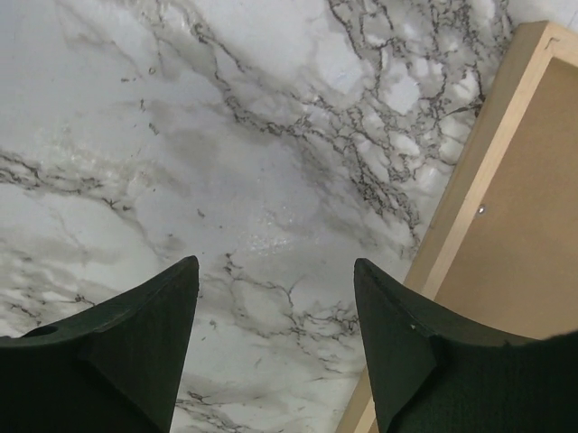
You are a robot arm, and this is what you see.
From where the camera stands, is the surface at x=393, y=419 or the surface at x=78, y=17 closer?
the surface at x=393, y=419
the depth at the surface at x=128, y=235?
roughly 0.205 m
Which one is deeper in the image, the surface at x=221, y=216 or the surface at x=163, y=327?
the surface at x=221, y=216
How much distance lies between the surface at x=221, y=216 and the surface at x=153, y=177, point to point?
roughly 0.044 m
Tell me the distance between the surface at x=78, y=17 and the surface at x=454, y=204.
roughly 0.236 m
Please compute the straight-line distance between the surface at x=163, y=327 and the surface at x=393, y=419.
roughly 0.071 m
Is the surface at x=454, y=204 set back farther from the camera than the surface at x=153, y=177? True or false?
true
